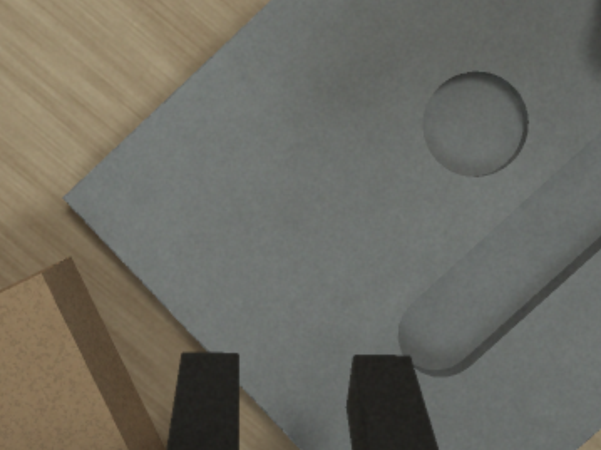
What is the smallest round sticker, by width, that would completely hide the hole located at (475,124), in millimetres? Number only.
26

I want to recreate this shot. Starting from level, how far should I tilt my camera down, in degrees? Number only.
83

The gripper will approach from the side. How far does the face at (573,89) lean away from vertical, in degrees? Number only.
90

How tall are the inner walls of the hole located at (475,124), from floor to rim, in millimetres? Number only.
4

